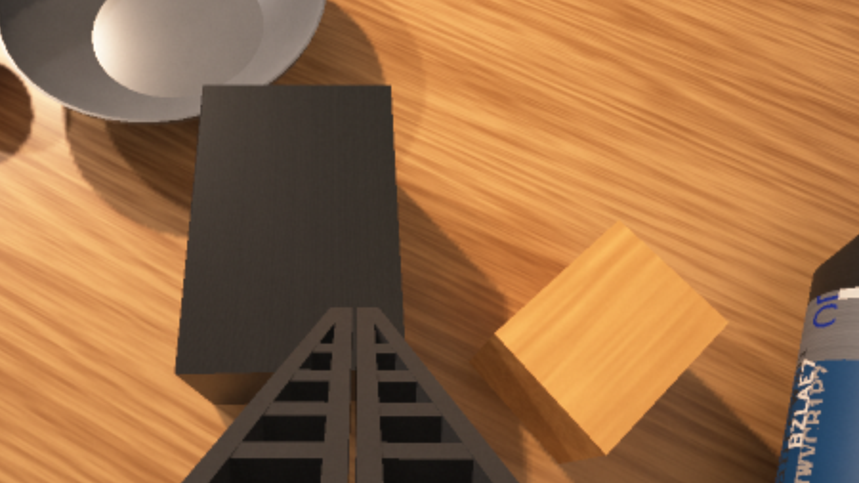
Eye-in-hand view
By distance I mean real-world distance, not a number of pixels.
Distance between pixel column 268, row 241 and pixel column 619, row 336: 0.119 metres
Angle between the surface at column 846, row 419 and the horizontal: 59 degrees
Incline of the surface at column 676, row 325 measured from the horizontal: 0 degrees
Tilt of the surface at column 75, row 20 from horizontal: 33 degrees
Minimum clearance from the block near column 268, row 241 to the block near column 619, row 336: 0.031 metres
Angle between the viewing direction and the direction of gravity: 22 degrees
